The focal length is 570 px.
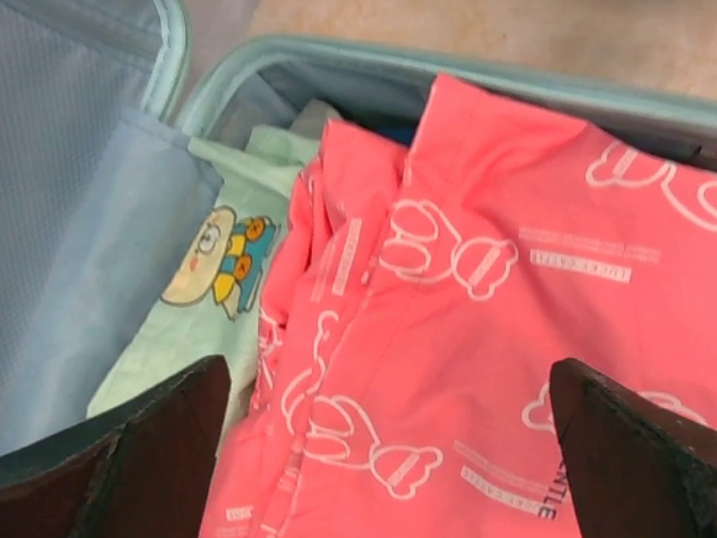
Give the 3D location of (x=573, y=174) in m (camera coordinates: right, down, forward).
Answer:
(0.089, -0.039, 0.234)

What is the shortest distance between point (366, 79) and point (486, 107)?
97 mm

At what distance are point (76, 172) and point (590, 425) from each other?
339mm

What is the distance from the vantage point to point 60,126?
13.42 inches

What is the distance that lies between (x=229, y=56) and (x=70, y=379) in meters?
0.22

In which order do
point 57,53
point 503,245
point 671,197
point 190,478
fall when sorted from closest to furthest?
1. point 190,478
2. point 671,197
3. point 503,245
4. point 57,53

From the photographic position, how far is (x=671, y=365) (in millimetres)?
204

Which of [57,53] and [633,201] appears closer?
[633,201]

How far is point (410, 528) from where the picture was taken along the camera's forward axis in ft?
0.82

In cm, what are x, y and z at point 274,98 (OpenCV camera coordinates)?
(-5.5, -11.3, 38.6)

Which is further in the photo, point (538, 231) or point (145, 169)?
point (145, 169)

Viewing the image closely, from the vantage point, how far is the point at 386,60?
1.000ft

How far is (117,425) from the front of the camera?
0.10m

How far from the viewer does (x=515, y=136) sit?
26.1 cm

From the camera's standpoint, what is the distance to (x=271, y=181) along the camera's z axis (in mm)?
315

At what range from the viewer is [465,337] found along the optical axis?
248 millimetres

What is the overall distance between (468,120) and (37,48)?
23.7 centimetres

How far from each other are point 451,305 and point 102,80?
250 millimetres

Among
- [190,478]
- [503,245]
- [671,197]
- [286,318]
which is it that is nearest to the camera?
[190,478]

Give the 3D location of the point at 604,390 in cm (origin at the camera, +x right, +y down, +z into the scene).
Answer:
(5.0, 2.5, 11.3)

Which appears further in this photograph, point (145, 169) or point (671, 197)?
point (145, 169)

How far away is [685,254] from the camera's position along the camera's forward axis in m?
0.21

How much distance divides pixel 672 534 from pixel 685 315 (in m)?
0.15
